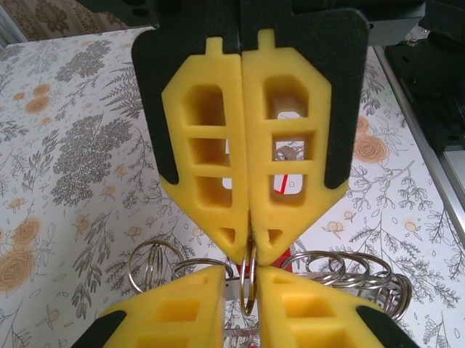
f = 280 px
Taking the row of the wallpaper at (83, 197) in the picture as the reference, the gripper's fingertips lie below it.
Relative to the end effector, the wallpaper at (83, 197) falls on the left.
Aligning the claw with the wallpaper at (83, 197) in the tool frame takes 182 millimeters left and 97 millimeters down.
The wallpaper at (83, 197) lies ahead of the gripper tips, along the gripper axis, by 216 millimeters.
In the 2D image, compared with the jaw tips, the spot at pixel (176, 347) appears lower.
